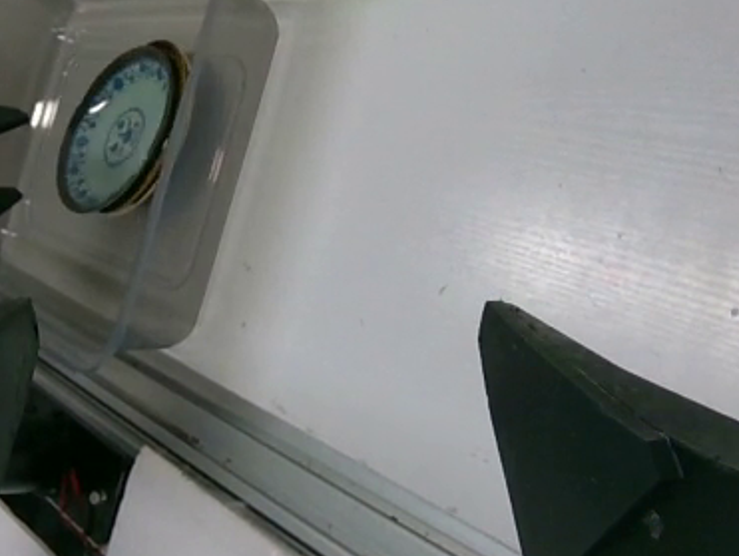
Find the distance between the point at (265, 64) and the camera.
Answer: It's roughly 56.1 centimeters from the lens.
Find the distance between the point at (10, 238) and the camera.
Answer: It's roughly 78.2 centimeters from the lens.
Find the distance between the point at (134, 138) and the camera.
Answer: It's roughly 59.5 centimeters from the lens.
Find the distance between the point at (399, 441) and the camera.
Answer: It's roughly 44.1 centimeters from the lens.
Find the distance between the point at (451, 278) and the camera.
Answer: It's roughly 43.5 centimeters from the lens.
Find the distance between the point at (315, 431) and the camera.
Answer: It's roughly 48.0 centimeters from the lens.
